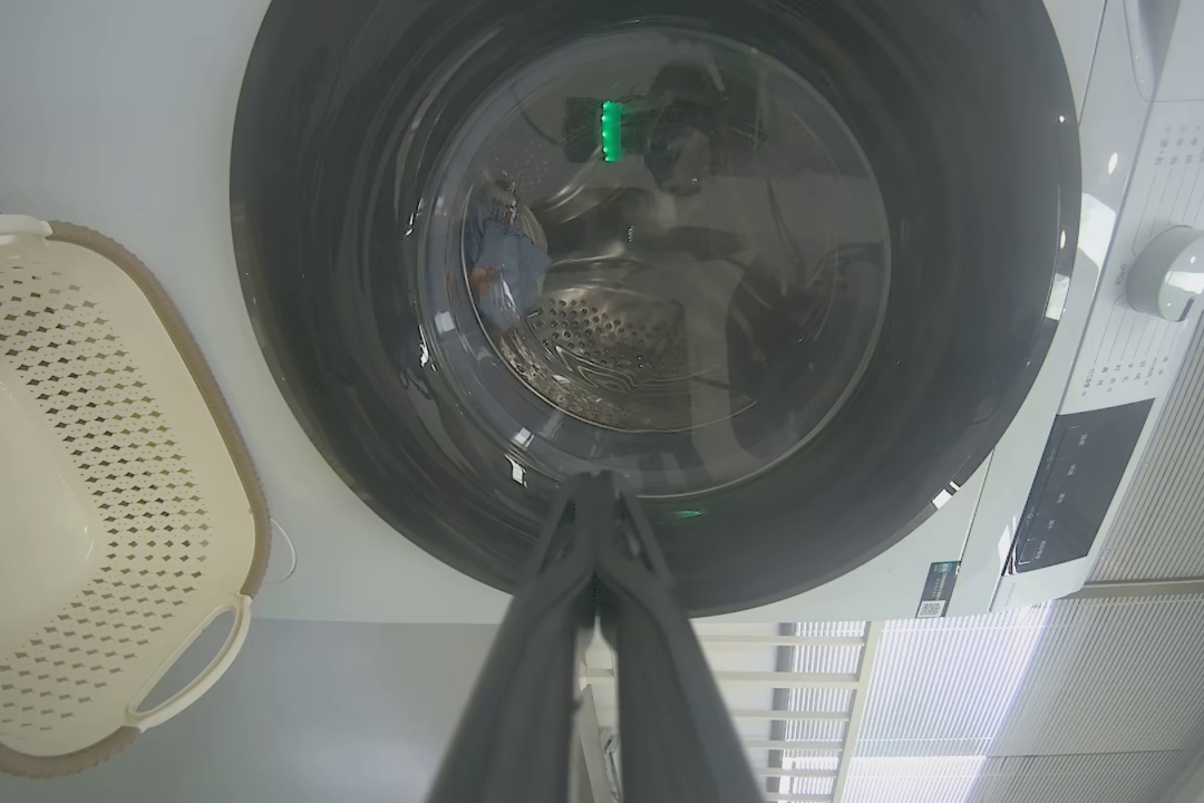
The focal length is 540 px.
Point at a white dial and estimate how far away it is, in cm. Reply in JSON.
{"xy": [1177, 277], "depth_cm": 30.1}
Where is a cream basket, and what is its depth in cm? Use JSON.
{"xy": [83, 531], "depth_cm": 38.9}
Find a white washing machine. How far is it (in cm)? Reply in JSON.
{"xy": [103, 93], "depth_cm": 29.8}
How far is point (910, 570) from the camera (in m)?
0.415
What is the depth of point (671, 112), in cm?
30.7
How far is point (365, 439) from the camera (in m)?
0.353
